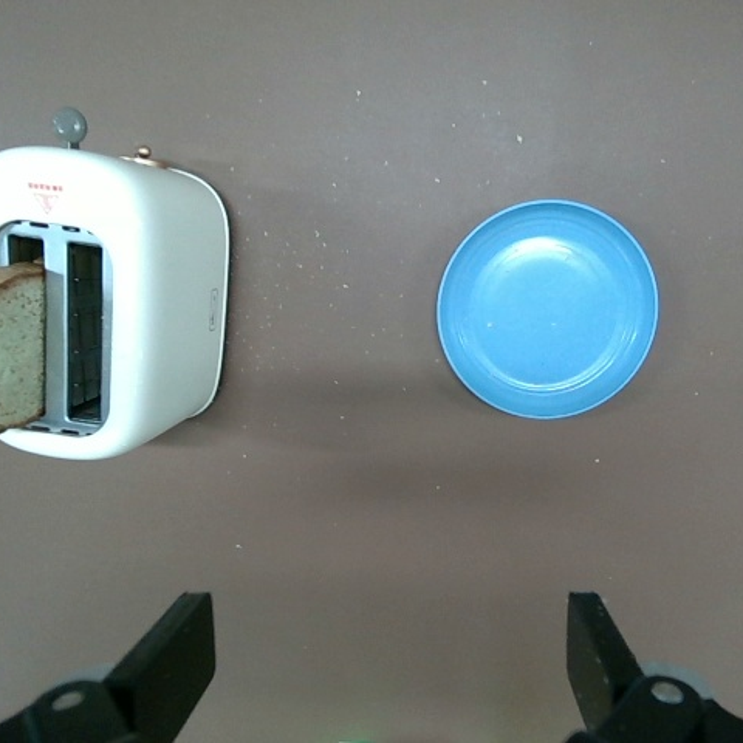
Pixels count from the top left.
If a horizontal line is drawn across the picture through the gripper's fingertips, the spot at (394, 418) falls above it.
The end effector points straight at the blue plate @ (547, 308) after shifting 118 mm right and 92 mm up.
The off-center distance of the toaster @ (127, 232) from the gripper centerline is 197 mm left.
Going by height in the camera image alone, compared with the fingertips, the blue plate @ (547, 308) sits higher.
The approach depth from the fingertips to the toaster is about 255 mm.
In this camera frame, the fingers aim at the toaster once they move up.
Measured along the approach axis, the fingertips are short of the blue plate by 403 mm.
